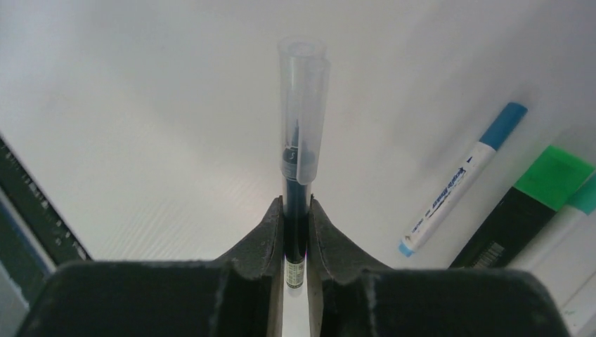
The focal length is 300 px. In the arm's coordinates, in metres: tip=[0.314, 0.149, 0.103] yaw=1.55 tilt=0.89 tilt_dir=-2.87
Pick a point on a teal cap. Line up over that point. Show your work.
Teal cap: pixel (580, 198)
Spot straight below the gripper: (337, 184)
Gap right in the image ≈ 0.149 m
Gap up in the image ≈ -0.002 m
Image right, in the arm's axes = (cos(yaw), sin(yaw)) = (cos(1.55), sin(1.55)) = (0.021, 1.000)
Image up, in the arm's axes = (-sin(yaw), cos(yaw)) = (-1.000, 0.021)
Move = gap right × image right + gap up × image up = 0.149 × (0.021, 1.000) + (-0.002) × (-1.000, 0.021) = (0.005, 0.149) m
New position = tip + move = (0.314, 0.149) + (0.005, 0.149) = (0.319, 0.298) m
Distance to move = √(0.005² + 0.149²) = 0.149 m
Already lined up (within 0.02 m)? 0.149 ≥ 0.02, so no
